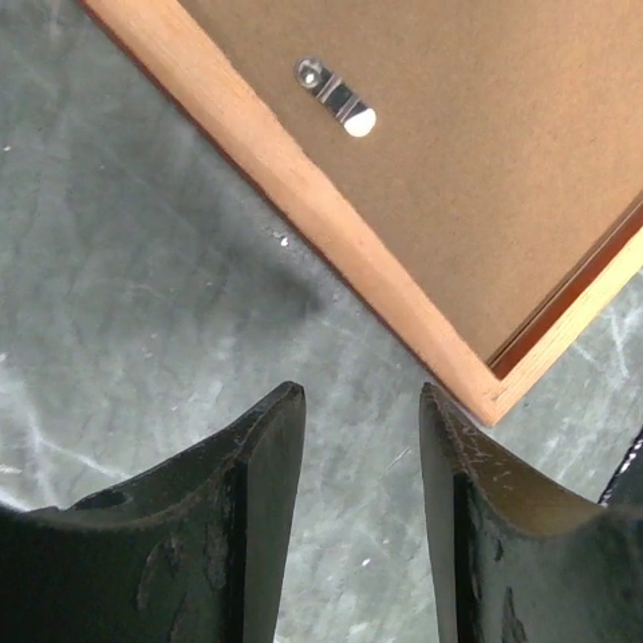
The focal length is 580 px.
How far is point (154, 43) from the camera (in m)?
0.119
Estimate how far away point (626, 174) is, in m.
0.204
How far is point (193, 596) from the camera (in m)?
0.068
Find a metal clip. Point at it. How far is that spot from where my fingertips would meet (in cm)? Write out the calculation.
Where the fingertips would meet: at (359, 393), depth: about 14.9 cm
Metal clip: at (323, 83), depth: about 14.6 cm
Forward = object depth - fingertip depth = 14.6 - 14.9 = -0.3 cm
Right of the fingertips: about -0.9 cm
Down from the fingertips: about -7.8 cm
Straight-line distance = sqrt(forward^2 + right^2 + down^2) = sqrt((-0.3)^2 + (-0.9)^2 + (-7.8)^2) = 7.9 cm
